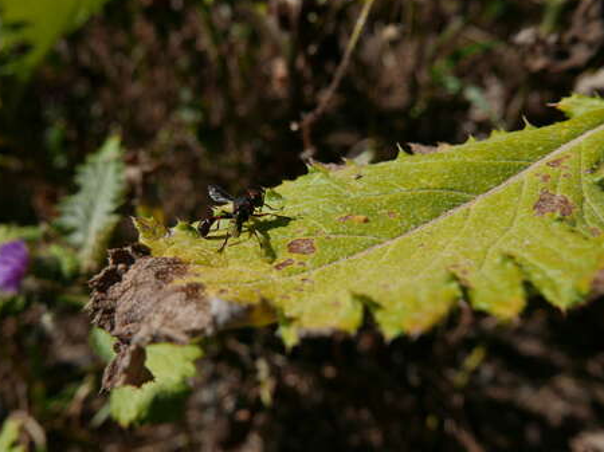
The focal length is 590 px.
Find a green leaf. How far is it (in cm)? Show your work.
Location: (94, 203)
Opposite edges: (82, 267), (113, 137)
Size in the image = sqrt((113 - 82)^2 + (267 - 137)^2) = 134 px
Actual size: about 3.8 cm
Distance from the camera = focal length * actual size / size in the image = 590 * 3.8 / 134 = 16.7 cm
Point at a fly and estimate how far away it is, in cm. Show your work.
Location: (236, 212)
Opposite edges: (199, 226), (263, 199)
Size in the image = sqrt((263 - 199)^2 + (226 - 199)^2) = 69 px
Actual size: about 1.3 cm
Distance from the camera = focal length * actual size / size in the image = 590 * 1.3 / 69 = 11.1 cm
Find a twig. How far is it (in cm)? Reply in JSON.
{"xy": [337, 75], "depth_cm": 14.8}
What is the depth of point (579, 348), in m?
0.215
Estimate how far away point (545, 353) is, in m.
0.218
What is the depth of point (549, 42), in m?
0.171
